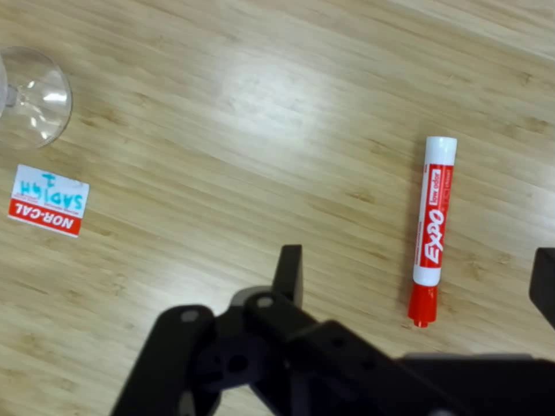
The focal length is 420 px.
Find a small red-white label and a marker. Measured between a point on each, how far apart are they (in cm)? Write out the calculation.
Small red-white label: pixel (48, 199), depth ≈ 28.7 cm
Marker: pixel (433, 225), depth ≈ 26.2 cm
Difference across the image ≈ 25.5 cm
Depth difference = 28.7 − 26.2 = 2.5 cm
Straight-line distance = √(difference across the image² + depth difference²) = √(25.5² + 2.5²) = 25.6 cm
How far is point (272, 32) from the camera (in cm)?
26.9
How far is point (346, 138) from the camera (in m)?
0.275
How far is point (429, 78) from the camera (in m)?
0.269
